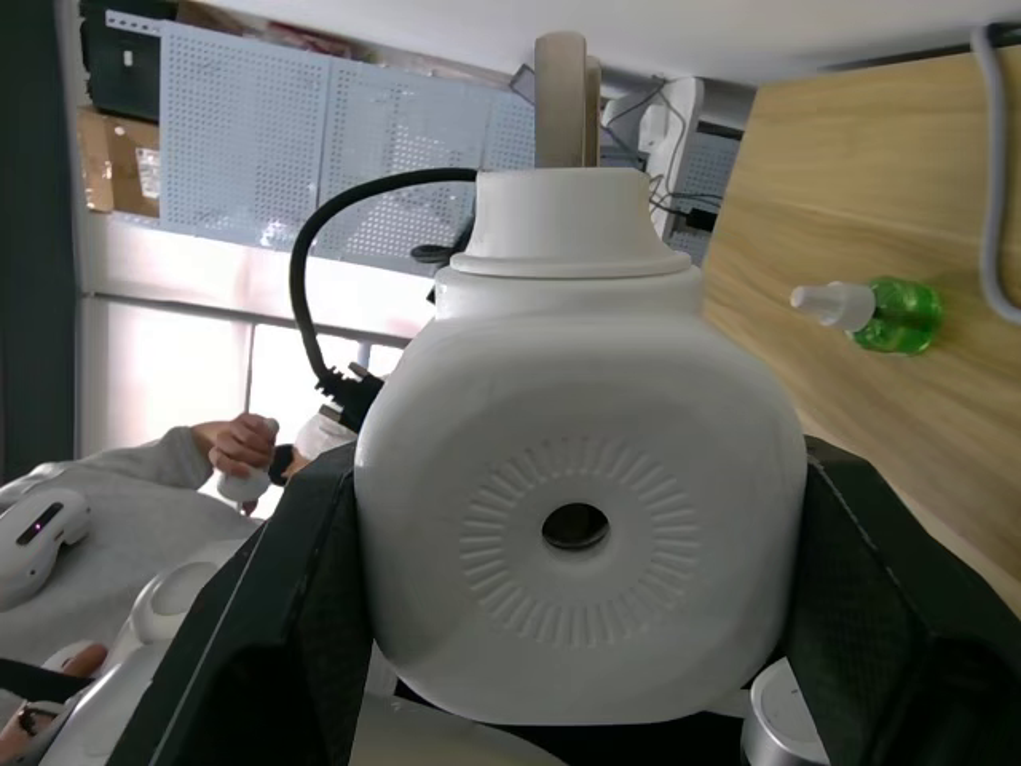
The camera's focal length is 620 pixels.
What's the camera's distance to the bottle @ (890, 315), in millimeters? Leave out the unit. 372
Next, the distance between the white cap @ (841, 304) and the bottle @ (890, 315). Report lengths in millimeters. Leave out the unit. 33
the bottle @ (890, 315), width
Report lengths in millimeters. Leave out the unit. 42
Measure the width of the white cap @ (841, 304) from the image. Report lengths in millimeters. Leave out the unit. 26
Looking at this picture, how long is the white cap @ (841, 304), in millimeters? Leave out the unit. 50
